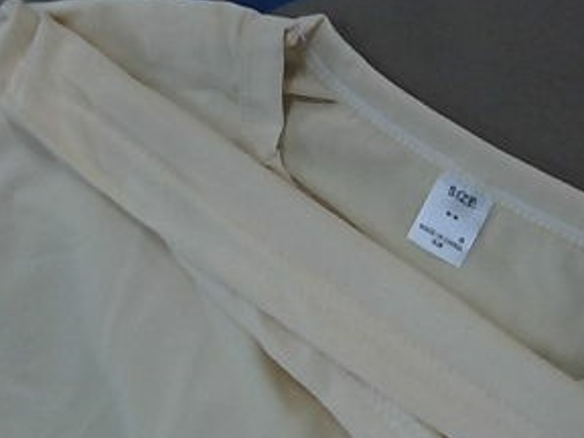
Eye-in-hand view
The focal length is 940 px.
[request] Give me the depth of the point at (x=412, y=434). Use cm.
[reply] 31.8 cm
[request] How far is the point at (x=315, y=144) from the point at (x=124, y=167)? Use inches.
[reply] 3.1 in
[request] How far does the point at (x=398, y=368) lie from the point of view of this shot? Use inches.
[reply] 12.4 in
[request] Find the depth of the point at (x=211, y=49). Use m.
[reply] 0.329 m
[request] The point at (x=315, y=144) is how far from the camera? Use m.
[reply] 0.319 m
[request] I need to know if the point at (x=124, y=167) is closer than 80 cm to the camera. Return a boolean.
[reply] true
